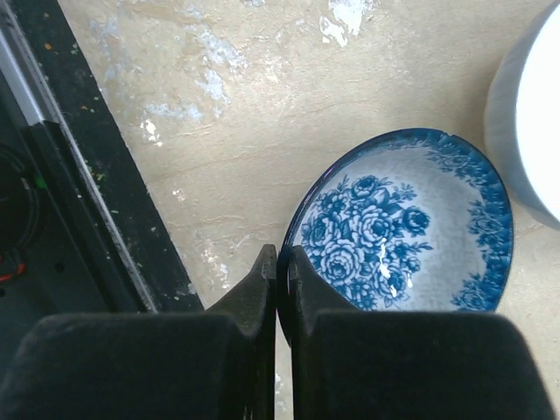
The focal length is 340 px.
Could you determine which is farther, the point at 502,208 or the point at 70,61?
the point at 70,61

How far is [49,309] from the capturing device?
0.209 m

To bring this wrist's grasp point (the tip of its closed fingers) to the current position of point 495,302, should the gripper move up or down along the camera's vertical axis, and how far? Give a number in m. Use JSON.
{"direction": "down", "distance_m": 0.027}

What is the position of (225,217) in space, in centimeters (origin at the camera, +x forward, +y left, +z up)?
(20.7, 3.6, -0.2)

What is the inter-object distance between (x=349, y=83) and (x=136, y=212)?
14.9cm

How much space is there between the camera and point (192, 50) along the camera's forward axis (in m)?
0.196

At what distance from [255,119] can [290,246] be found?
0.095m

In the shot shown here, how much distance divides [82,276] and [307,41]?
0.192 m

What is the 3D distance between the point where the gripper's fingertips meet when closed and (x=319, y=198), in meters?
0.028

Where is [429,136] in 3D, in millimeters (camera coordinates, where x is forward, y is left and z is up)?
(146, -61, 33)

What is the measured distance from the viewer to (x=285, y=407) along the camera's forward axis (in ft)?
0.723

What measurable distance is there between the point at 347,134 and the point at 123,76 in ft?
0.443

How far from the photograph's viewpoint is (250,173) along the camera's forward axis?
0.203m

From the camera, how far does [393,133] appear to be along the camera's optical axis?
143mm

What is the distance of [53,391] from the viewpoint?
3.0cm

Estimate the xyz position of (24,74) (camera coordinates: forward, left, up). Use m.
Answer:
(0.199, 0.154, 0.082)

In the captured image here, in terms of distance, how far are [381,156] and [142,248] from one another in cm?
15.3

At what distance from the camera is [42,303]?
209 millimetres

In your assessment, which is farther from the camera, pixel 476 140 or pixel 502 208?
pixel 476 140

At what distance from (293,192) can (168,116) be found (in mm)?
86

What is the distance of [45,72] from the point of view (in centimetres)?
20.2

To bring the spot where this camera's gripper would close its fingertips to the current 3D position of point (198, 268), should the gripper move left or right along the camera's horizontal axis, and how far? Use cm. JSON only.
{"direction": "left", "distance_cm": 5.3}

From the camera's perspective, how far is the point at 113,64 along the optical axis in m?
0.198

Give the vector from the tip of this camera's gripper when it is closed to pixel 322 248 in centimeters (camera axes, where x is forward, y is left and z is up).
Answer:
(0.8, -1.8, 0.0)
